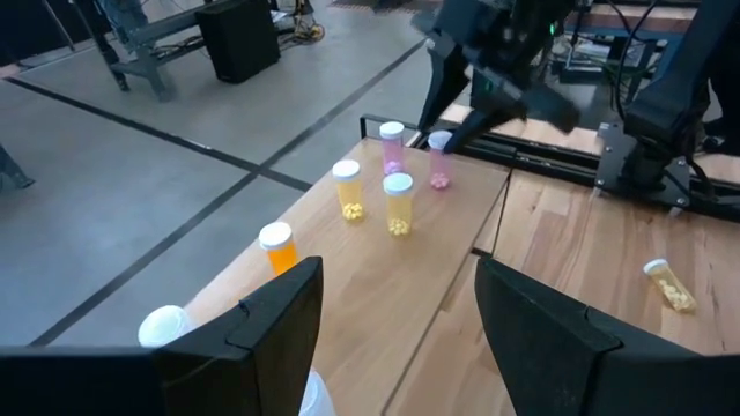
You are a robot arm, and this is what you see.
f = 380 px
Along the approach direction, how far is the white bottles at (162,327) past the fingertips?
approximately 4.3 inches
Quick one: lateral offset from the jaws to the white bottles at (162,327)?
5.9 inches left
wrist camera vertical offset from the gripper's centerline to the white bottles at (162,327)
4.0 inches down
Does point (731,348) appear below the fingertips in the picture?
yes
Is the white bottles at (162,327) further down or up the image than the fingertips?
down
